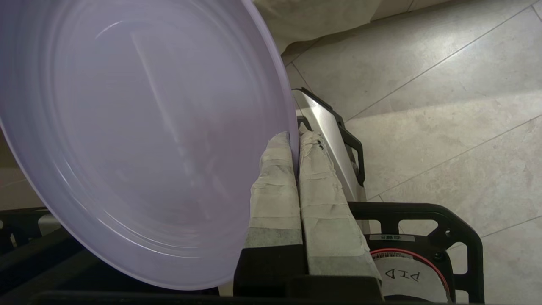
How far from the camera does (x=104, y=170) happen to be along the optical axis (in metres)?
0.20

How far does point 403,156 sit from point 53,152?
1.11 meters

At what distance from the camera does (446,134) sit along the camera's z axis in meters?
1.01

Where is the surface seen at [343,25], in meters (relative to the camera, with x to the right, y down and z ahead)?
(0.198, -0.353, 0.751)

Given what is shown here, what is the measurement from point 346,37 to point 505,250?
1.02m

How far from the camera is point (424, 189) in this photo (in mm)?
1082

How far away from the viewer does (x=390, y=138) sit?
1.07 meters

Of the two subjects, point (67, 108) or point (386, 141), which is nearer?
point (67, 108)

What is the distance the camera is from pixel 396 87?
3.342ft

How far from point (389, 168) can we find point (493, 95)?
42.6cm

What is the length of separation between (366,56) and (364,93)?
13.8 centimetres

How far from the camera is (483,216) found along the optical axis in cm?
103.6

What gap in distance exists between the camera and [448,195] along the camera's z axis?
1.06 meters

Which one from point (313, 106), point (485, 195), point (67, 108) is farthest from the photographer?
point (485, 195)

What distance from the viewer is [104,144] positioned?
196mm

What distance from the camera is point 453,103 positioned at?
3.194 feet

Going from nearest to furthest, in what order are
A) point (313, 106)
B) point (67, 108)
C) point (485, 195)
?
point (67, 108) → point (313, 106) → point (485, 195)

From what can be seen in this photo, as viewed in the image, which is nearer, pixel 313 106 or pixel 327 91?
pixel 313 106

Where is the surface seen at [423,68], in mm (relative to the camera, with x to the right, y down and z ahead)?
(546, -306, 976)

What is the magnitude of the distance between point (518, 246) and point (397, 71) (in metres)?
0.81

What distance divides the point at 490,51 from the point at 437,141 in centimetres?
33.7

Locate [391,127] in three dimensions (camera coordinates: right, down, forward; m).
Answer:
(0.467, -0.102, 1.061)
